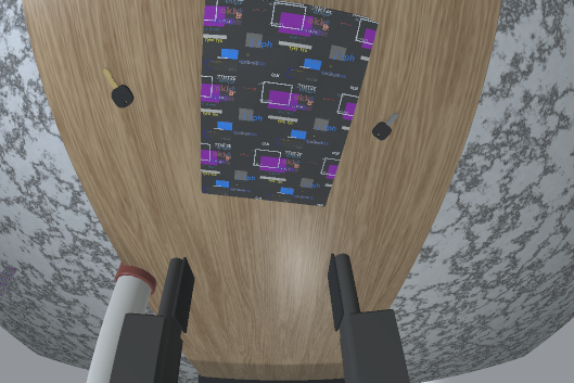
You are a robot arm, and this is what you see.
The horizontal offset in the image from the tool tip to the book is 1.3 cm to the right.
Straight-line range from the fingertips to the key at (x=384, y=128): 28.4 cm.
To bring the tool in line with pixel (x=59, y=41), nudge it left.
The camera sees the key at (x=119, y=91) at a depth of 31.5 cm.
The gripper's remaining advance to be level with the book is 21.0 cm.
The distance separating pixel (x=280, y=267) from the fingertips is 41.5 cm.
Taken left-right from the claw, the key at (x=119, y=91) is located 17.7 cm to the left.
